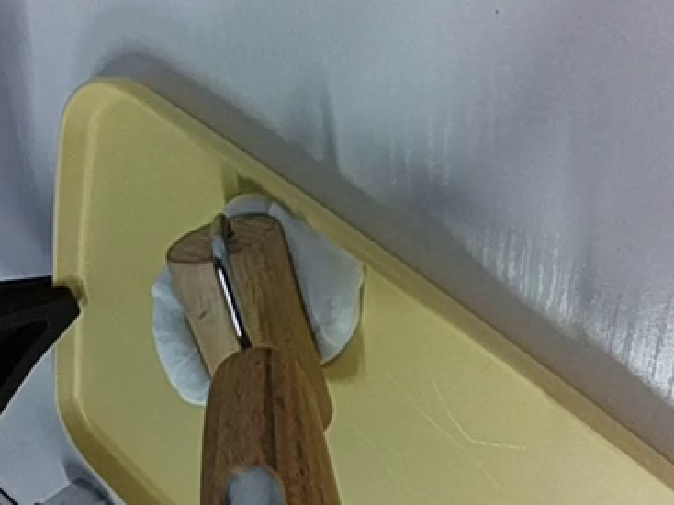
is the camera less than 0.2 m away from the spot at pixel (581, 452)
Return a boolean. true
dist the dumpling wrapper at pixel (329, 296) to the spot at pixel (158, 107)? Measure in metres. 0.080 m
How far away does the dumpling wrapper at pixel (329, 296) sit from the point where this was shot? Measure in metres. 0.152 m
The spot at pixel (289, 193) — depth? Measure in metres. 0.165 m
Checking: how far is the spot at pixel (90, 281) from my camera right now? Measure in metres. 0.252 m
